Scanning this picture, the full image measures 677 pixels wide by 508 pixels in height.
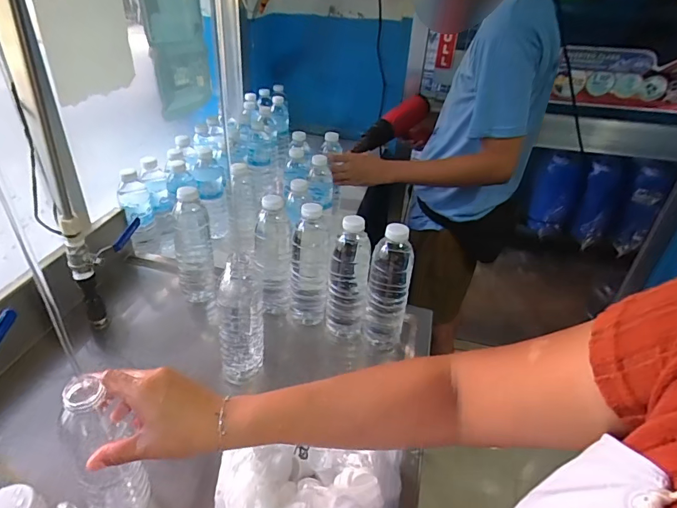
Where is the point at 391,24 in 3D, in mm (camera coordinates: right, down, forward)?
(150, -663, 1268)

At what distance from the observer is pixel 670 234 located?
150.9 cm

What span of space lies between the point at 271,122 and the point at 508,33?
24.39 inches

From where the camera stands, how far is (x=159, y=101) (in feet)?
3.041

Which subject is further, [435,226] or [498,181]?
[435,226]

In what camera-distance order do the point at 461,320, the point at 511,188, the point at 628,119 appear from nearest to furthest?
the point at 511,188
the point at 628,119
the point at 461,320

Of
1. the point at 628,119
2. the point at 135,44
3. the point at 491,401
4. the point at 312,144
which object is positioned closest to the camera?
the point at 491,401

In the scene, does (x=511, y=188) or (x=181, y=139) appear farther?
(x=511, y=188)

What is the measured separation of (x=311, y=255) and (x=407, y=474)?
0.337m

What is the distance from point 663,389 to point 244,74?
1.372 metres

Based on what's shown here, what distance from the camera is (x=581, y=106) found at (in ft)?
4.275

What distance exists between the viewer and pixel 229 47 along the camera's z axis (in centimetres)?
127.1

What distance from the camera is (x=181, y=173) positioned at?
34.09 inches

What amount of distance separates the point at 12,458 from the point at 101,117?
56.4 cm

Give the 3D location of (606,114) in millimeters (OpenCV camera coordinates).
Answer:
(772, -403, 1312)

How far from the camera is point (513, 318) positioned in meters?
1.899

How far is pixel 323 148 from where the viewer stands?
41.83 inches

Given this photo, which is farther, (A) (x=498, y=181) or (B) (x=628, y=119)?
(B) (x=628, y=119)

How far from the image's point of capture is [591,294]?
187.5cm

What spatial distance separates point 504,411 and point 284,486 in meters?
0.255

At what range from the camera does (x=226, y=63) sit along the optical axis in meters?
1.273

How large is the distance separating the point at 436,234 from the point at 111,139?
29.89 inches

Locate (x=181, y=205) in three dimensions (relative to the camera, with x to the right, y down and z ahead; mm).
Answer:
(-251, -77, 679)
